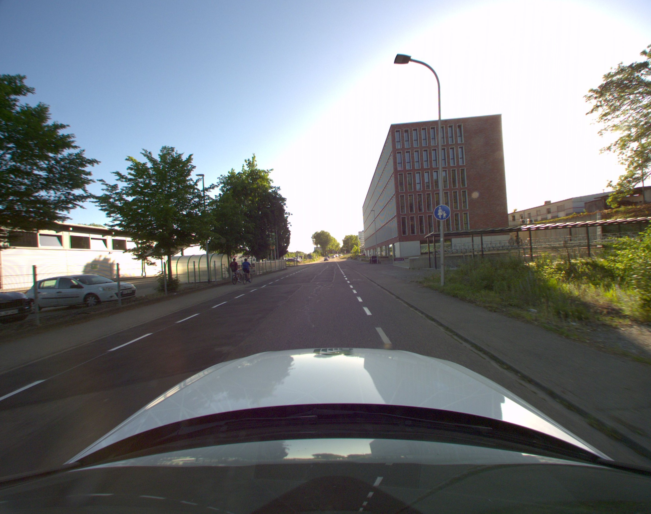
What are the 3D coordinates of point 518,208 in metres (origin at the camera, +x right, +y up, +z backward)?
(44.92, 11.18, -58.19)

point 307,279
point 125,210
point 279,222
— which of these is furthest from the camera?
point 279,222

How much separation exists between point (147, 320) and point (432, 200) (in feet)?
126

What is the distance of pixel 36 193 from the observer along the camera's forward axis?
6.70 meters

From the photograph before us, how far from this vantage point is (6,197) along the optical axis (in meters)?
6.31

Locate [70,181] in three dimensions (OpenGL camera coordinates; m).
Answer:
(-7.31, 2.06, -6.85)

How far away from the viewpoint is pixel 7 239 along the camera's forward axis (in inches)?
253

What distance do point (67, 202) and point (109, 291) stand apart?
513 centimetres

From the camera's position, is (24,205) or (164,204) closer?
(24,205)

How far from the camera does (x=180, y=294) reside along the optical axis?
40.6ft

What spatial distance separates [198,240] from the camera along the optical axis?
42.9 feet

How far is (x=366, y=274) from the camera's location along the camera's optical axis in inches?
754

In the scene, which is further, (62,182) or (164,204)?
(164,204)

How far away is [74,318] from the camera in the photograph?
7.33 metres

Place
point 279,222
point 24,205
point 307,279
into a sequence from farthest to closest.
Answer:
1. point 279,222
2. point 307,279
3. point 24,205

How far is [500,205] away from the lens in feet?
121

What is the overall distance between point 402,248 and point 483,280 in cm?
2749

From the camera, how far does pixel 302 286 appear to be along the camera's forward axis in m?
13.0

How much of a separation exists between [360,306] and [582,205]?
59.1m

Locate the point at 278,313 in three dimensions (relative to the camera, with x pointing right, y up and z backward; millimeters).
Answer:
(-1425, -1562, -6670)

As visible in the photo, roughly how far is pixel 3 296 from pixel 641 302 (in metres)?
15.0

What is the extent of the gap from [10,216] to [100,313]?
145 inches

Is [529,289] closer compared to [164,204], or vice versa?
[529,289]
